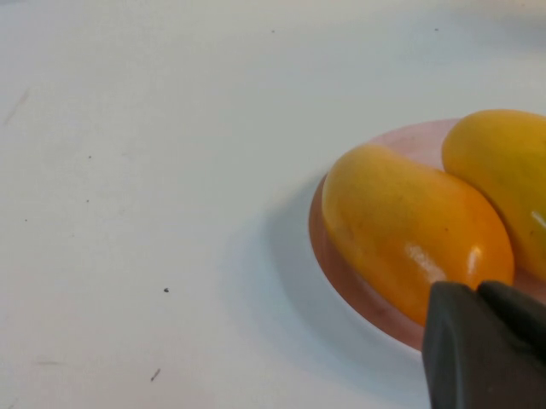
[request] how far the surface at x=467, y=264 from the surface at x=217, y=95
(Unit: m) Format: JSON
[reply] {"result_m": 0.285}
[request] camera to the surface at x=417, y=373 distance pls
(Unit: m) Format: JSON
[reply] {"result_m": 0.231}
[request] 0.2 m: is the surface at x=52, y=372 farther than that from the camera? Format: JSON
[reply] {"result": true}
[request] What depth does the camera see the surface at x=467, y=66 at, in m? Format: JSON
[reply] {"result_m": 0.417}
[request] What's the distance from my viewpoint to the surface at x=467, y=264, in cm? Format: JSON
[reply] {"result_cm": 20.7}
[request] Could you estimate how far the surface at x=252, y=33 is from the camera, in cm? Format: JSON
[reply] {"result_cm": 51.6}
